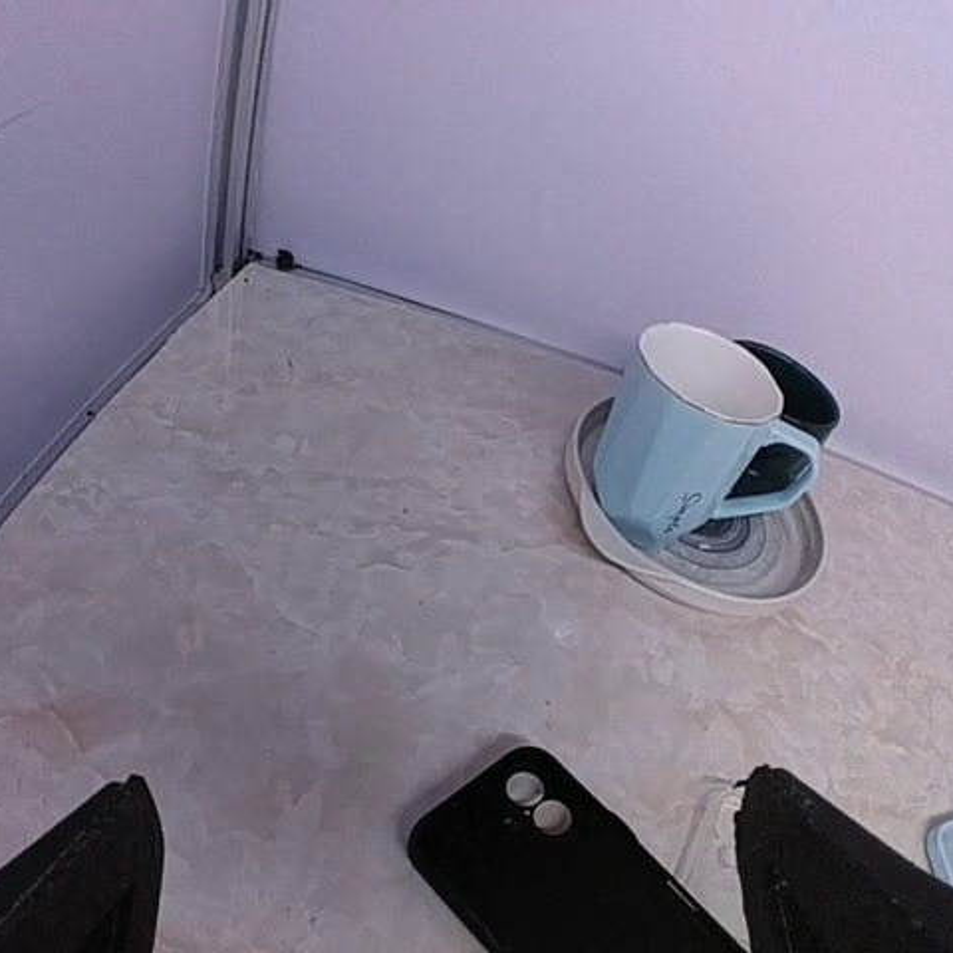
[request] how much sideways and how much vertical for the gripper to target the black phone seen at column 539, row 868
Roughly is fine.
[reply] right: 4 cm, then down: 17 cm
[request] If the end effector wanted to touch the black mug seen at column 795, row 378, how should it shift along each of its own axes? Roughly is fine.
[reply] right: 24 cm, then down: 4 cm, then forward: 35 cm
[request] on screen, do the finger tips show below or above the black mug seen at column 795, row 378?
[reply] below
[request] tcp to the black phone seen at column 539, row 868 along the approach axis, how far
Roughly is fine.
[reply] 9 cm
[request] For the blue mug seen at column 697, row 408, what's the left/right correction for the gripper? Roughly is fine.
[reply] right: 12 cm
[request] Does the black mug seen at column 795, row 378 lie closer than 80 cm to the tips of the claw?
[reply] yes
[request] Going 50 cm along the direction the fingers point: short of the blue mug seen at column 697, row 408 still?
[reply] no
